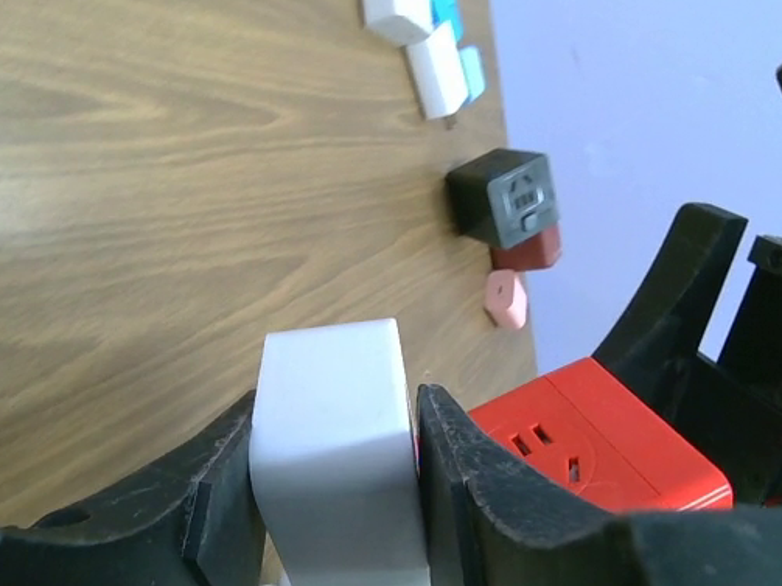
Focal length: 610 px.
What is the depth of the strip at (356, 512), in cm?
12.2
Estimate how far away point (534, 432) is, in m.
0.16
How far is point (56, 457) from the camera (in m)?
0.19
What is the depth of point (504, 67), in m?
0.68
